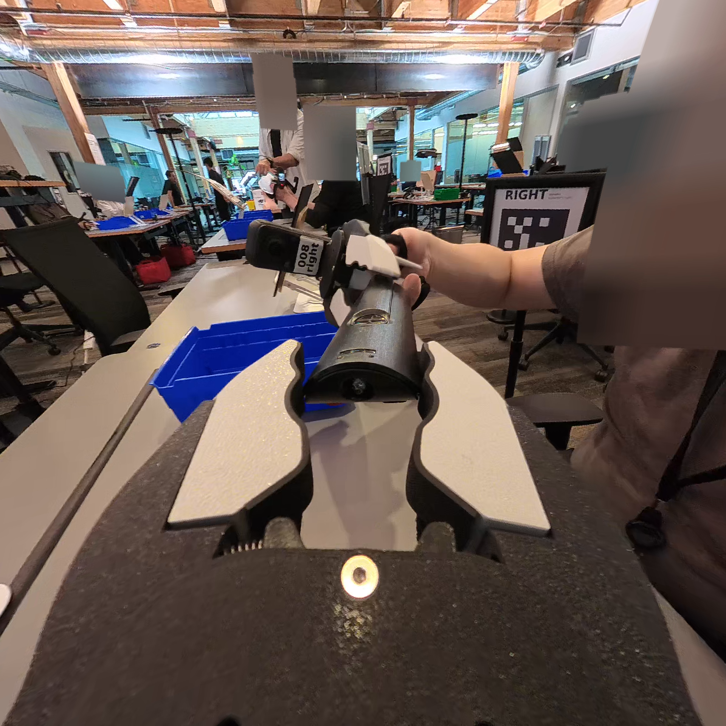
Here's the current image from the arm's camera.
The straight-line distance between the grey table at column 98, row 412 and the stand at column 538, row 220 is 1011mm.
The black chair at column 78, row 283 is farther from the camera than the black remote at column 369, row 345 by 1010mm.
Subtracting the depth of the grey table at column 98, row 412 from that of the stand at column 538, row 220 gives 175mm.
The z-distance from the camera to the surface at column 516, row 276 is 457mm.
The camera sees the surface at column 221, row 256 at a depth of 1892mm.
From the camera's viewpoint, the farther of the blue bin at column 235, row 353 and the surface at column 77, row 445 is the blue bin at column 235, row 353.
Measured from the camera, the surface at column 260, row 19 is 4258mm away.
The z-distance from the camera to the surface at column 579, row 389 is 1641mm.
